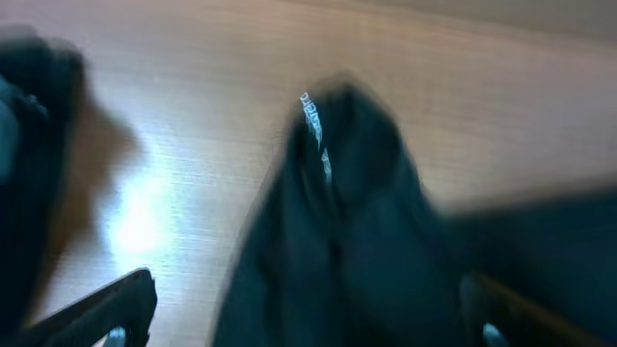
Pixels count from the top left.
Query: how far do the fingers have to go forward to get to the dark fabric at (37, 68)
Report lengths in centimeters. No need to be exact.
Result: 17 cm more.
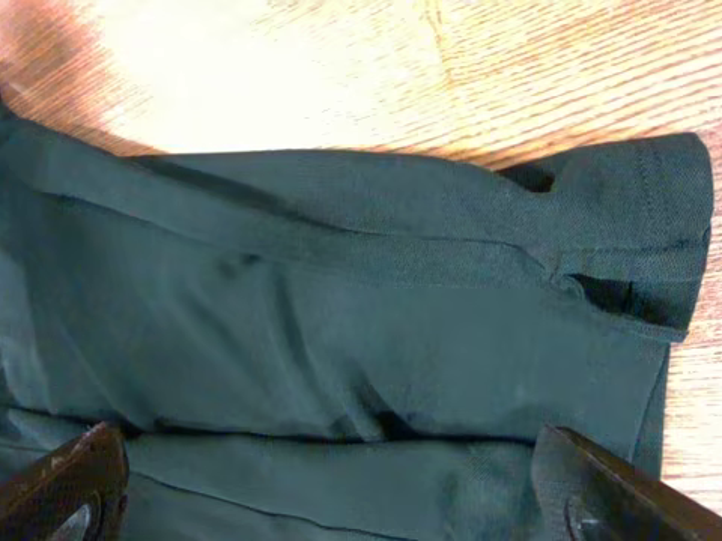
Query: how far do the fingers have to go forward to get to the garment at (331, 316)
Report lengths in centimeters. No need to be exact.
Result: 12 cm more.
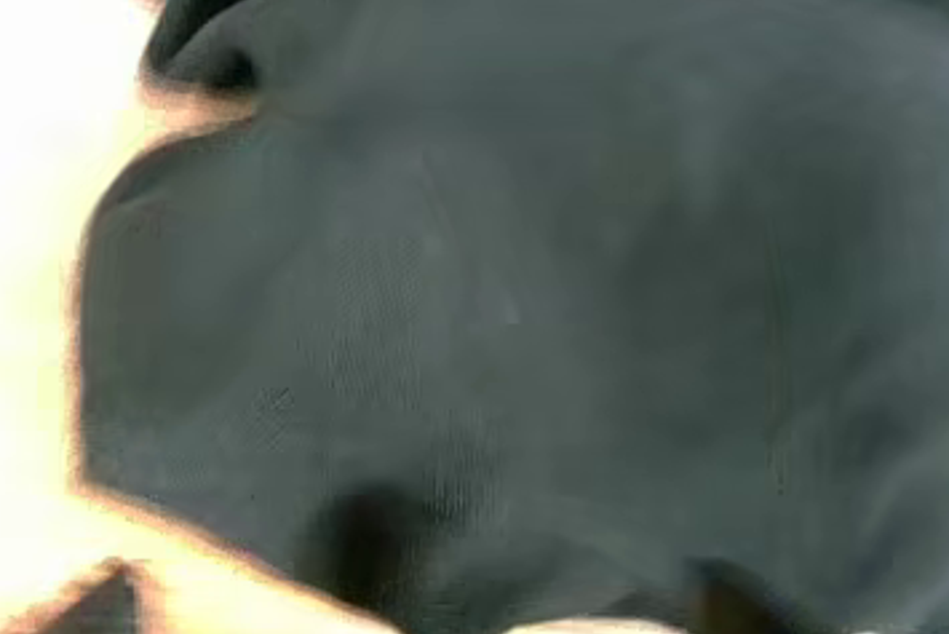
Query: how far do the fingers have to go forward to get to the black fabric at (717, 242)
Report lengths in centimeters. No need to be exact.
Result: 11 cm more.
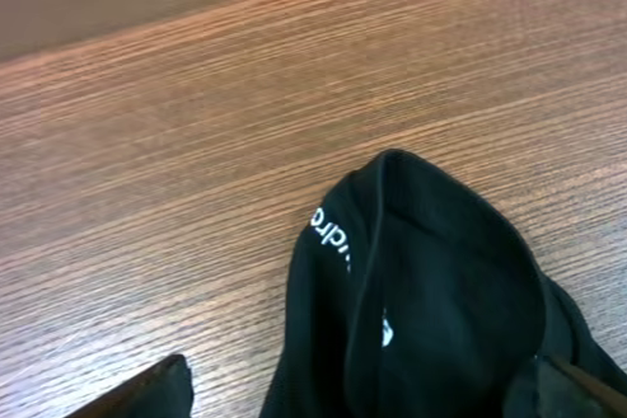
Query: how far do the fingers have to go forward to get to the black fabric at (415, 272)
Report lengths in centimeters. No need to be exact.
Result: 6 cm more.
